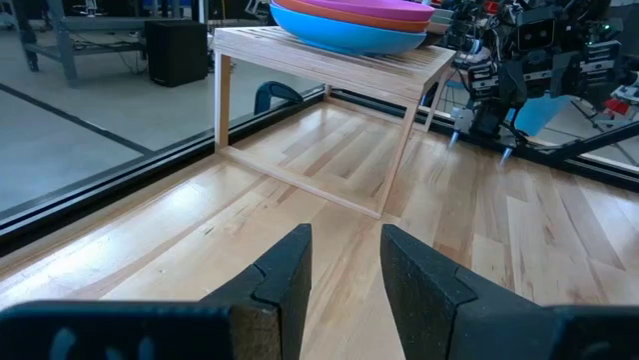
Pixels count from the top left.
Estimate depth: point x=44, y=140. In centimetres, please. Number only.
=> 200.4
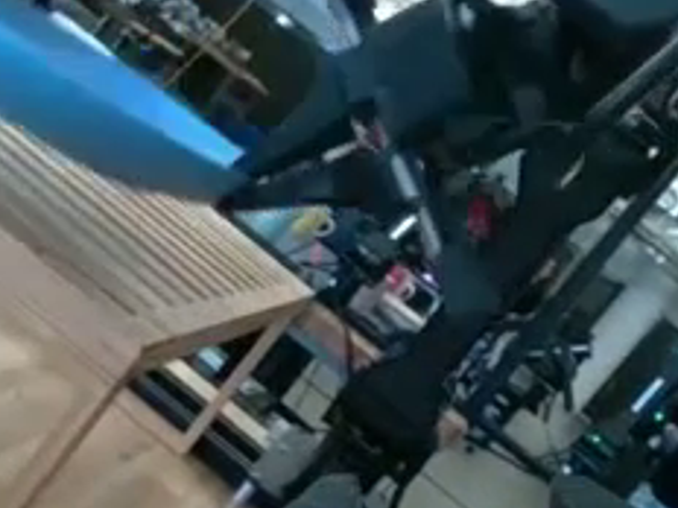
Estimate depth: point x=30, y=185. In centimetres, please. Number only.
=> 46.1
